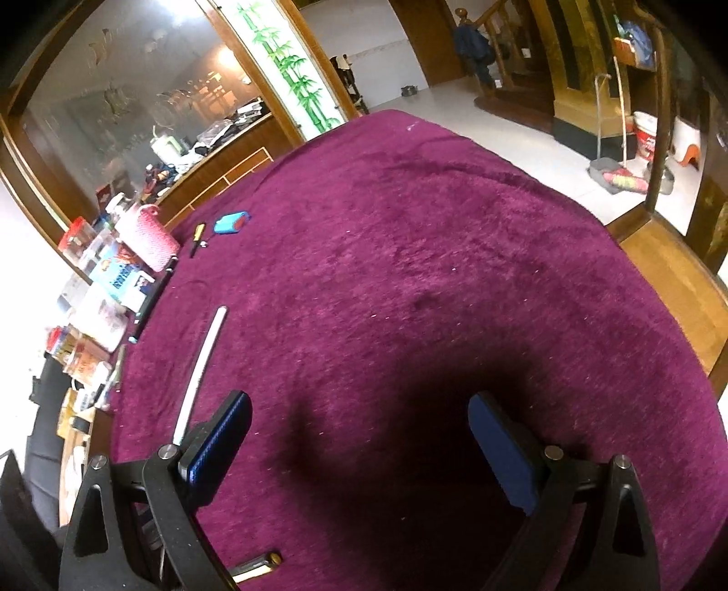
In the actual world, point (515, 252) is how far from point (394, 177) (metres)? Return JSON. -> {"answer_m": 0.169}
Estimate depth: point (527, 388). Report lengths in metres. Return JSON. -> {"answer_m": 0.107}
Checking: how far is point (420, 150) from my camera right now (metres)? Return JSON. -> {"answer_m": 0.271}
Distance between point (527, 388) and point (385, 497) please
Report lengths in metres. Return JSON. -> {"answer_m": 0.080}
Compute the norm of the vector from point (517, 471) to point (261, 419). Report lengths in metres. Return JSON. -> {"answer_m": 0.146}
